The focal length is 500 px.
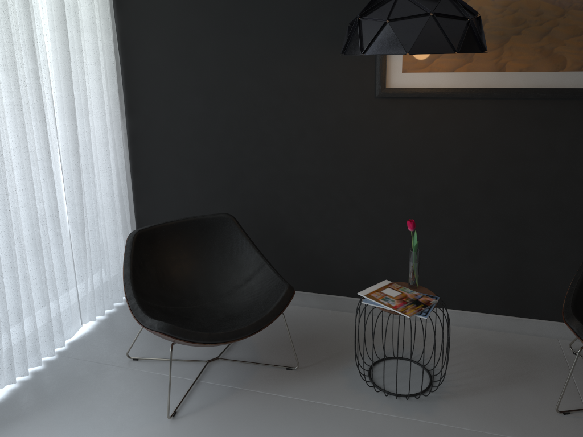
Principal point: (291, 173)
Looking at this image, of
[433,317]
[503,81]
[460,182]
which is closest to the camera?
[503,81]

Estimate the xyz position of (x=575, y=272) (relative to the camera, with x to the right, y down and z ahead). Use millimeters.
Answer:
(1526, 530, 2699)

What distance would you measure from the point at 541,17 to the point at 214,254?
2097mm

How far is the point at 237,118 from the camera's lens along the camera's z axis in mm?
3048

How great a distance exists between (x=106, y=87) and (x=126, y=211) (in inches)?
31.9

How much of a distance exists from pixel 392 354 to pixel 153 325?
1.29 meters

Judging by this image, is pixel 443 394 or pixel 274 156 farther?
pixel 274 156

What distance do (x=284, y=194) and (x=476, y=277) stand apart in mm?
1209

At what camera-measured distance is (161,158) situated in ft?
10.7

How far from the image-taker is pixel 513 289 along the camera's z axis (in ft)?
9.24

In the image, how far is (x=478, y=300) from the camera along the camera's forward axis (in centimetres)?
289

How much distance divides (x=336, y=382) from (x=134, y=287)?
1.10 meters

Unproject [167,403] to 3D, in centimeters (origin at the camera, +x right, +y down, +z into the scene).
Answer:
(-58, 107, 235)

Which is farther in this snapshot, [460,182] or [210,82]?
[210,82]

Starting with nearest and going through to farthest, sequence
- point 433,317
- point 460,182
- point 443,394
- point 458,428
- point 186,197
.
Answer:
point 458,428
point 443,394
point 460,182
point 433,317
point 186,197

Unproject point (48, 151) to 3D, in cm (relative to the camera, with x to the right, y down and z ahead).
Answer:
(-125, -11, 258)

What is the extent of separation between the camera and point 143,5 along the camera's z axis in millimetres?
3050

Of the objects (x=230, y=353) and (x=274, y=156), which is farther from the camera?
(x=274, y=156)

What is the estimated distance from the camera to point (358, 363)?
2.43m

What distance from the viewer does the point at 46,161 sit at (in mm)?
2596

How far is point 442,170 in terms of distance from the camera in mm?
2774

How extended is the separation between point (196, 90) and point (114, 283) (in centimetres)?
135

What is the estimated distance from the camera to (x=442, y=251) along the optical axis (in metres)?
2.88
